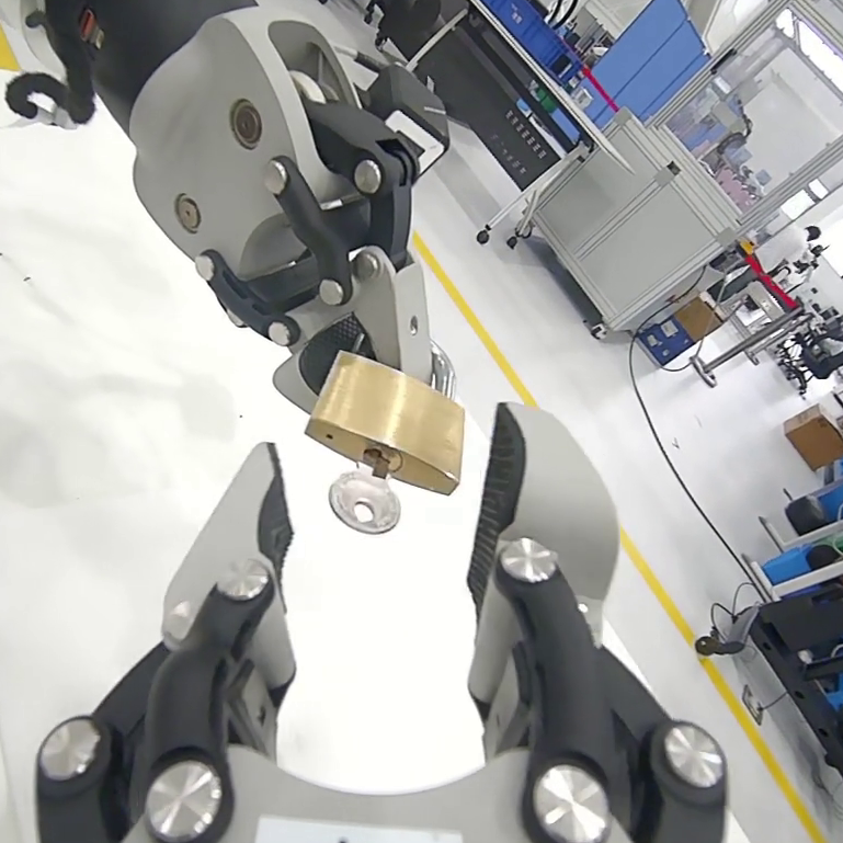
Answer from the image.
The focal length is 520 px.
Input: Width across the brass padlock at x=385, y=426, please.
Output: 3.1 centimetres
